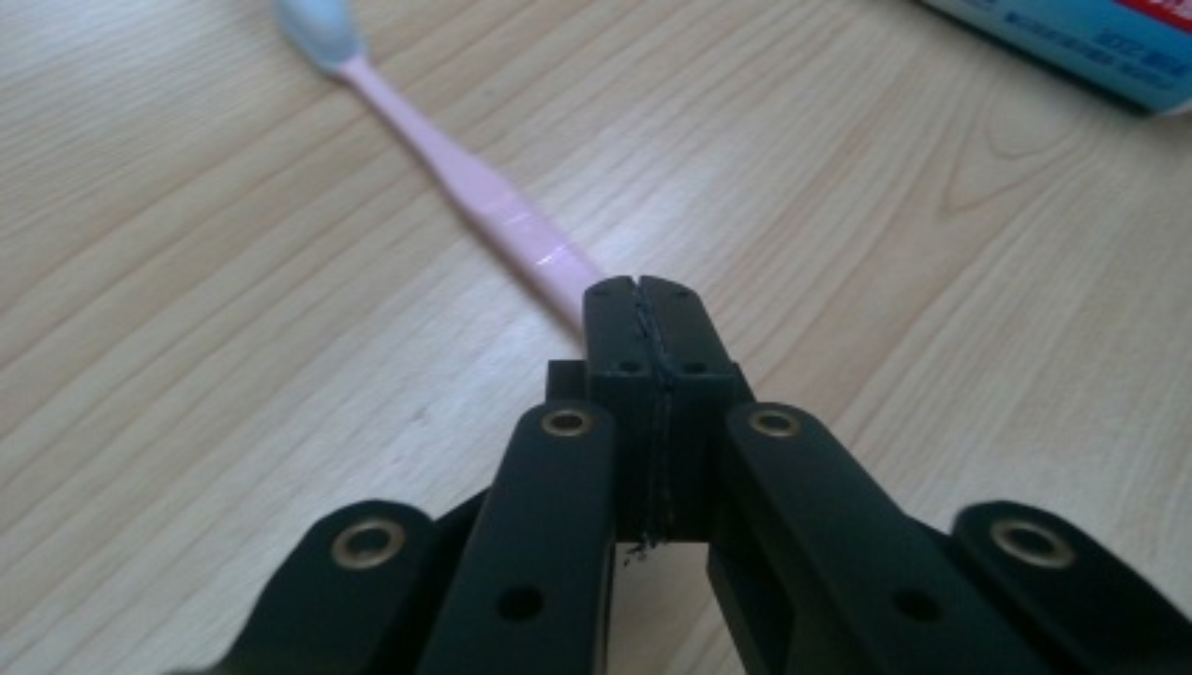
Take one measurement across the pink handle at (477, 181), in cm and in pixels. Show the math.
Actual size ~ 1.1 cm
Edge pixels: (459, 200), (491, 168)
Apparent size = sqrt((491 - 459)**2 + (200 - 168)**2) = 45 px
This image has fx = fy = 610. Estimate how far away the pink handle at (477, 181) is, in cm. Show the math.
Distance from the camera = focal length * actual size / apparent size = 610 * 1.1 / 45 = 14.9 cm
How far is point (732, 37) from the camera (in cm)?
17.5
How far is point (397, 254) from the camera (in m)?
0.137
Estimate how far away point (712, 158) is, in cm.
15.8
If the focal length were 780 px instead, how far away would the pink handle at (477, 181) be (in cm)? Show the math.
Distance from the camera = focal length * actual size / apparent size = 780 * 1.1 / 45 = 19.1 cm
